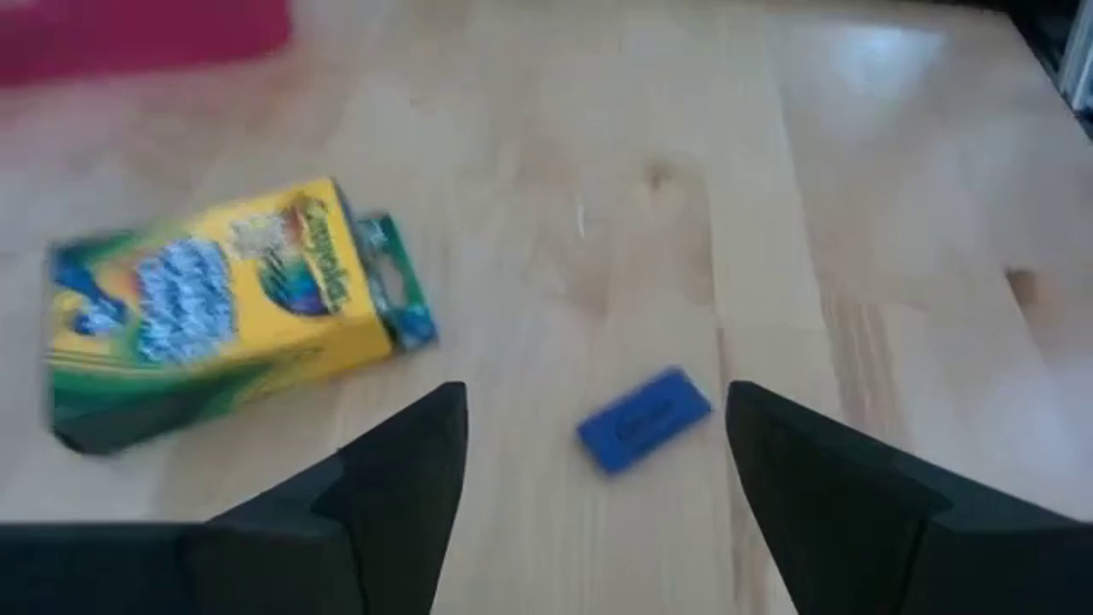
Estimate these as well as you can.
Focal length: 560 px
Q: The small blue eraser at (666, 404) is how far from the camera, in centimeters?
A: about 20.1cm
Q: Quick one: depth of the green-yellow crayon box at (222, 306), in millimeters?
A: about 184mm
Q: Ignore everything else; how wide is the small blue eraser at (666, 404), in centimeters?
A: about 2.0cm
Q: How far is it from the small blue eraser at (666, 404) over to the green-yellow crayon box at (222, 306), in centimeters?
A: about 15.7cm
